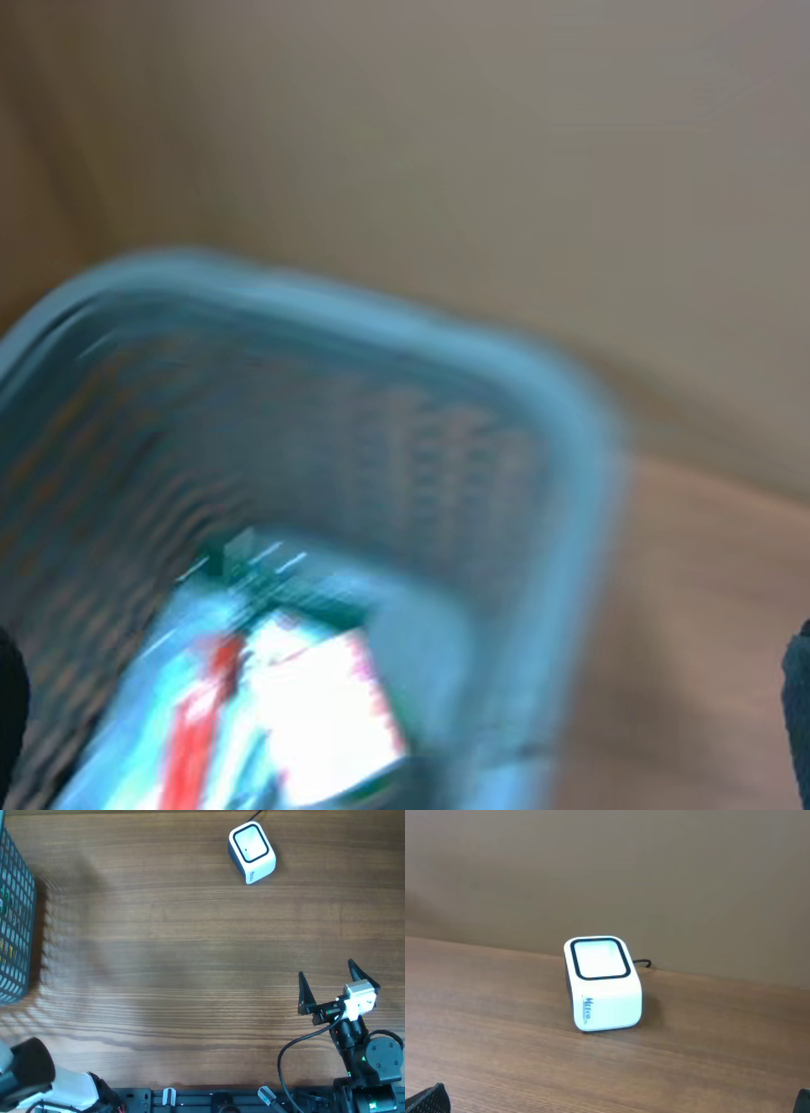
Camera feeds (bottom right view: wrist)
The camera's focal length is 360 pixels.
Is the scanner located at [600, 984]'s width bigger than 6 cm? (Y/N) Y.
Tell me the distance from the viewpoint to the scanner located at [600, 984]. Approx. 44.6 cm.
